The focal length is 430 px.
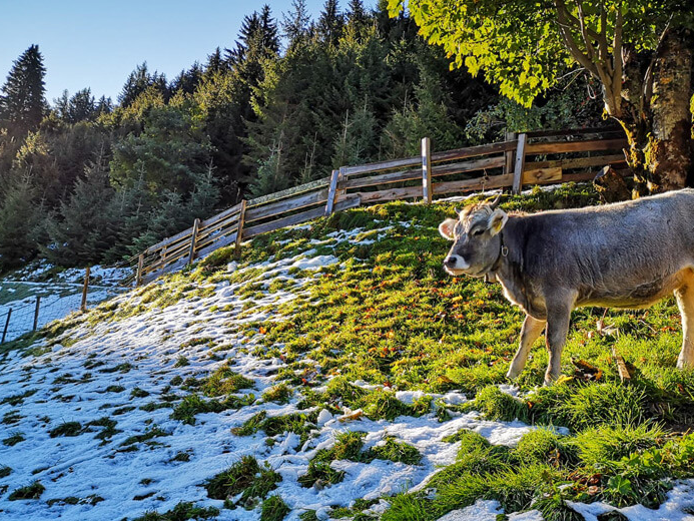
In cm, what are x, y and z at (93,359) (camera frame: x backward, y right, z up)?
(-892, -510, -199)

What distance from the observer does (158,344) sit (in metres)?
8.88

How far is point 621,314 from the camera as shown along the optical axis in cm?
560

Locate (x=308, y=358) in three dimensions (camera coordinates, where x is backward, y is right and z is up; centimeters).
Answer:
(-650, -56, -146)

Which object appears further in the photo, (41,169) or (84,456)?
(41,169)

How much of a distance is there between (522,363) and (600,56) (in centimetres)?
584

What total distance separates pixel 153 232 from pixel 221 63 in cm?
4867

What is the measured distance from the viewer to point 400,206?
486 inches

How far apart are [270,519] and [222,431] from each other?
1.75m

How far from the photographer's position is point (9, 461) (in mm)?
4604

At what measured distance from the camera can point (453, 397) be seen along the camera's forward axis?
4.37 m

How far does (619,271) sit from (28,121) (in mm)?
89743

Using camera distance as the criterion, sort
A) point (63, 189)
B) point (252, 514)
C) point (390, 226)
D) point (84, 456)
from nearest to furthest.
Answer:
point (252, 514) → point (84, 456) → point (390, 226) → point (63, 189)

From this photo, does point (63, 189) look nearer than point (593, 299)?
No

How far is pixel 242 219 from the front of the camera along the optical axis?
604 inches

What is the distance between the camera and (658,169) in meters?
6.61

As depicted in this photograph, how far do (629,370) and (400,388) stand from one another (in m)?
2.27

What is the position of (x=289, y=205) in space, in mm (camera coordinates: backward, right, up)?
(-14766, -1922, 1845)

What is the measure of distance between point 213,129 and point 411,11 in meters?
32.8

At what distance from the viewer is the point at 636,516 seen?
217cm

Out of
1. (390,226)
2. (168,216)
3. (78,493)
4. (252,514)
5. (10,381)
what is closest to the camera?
(252,514)

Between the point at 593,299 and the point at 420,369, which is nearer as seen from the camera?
the point at 593,299

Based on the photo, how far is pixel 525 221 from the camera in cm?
444
